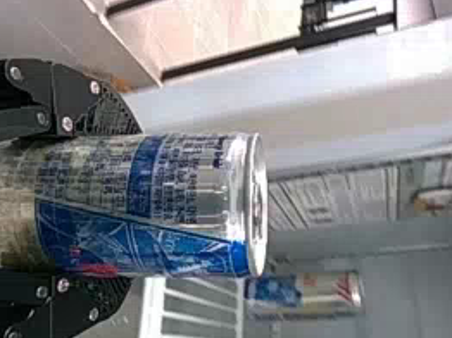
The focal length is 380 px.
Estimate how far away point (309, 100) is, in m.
0.232
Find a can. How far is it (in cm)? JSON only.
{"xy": [114, 206], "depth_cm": 12.4}
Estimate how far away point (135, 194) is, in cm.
12.4
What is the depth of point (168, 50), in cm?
140.1
